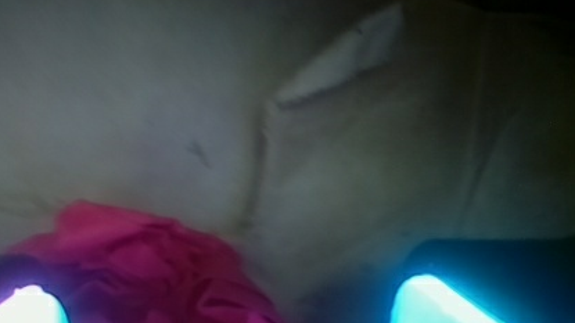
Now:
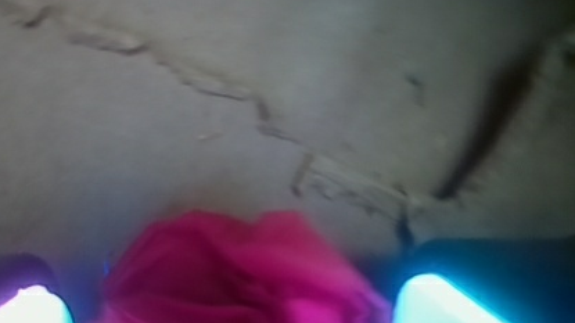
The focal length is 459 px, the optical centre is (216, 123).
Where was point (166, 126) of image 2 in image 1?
[6, 250]
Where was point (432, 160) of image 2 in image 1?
[233, 204]
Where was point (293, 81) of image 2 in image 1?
[95, 182]
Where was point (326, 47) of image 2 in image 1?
[113, 148]
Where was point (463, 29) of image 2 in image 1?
[220, 97]
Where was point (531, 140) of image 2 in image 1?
[300, 167]
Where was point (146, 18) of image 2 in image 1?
out of view
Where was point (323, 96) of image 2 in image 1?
[124, 186]
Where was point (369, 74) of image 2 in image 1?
[155, 156]
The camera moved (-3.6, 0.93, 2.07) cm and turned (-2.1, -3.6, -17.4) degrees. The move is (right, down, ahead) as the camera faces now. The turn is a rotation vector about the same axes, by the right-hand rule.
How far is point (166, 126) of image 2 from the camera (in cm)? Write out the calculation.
Same point in image 1: (6, 250)
Lens distortion: small
Without the rotation = (6, 250) rotated by (2.1, 3.6, 17.4) degrees = (16, 167)
Parallax in x = 16 − 166 = -150 px
Pixels from centre = 16 − 216 = -200 px
Depth = (focal length × move right − pixels from centre × move ahead) / parallax = (459 × (-3.6) − (-200) × 2.07) / (-150) = (-1652.4 − (-414)) / (-150) = -1238.4 / (-150) = 8.3 cm
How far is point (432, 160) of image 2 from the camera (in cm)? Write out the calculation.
Same point in image 1: (233, 204)
Lens distortion: small
Without the rotation = (233, 204) rotated by (2.1, 3.6, 17.4) degrees = (239, 193)
Parallax in x = 239 − 432 = -193 px
Pixels from centre = 239 − 216 = 23 px
Depth = (focal length × move right − pixels from centre × move ahead) / parallax = (459 × (-3.6) − 23 × 2.07) / (-193) = (-1652.4 − 47.61) / (-193) = -1700.01 / (-193) = 8.8 cm
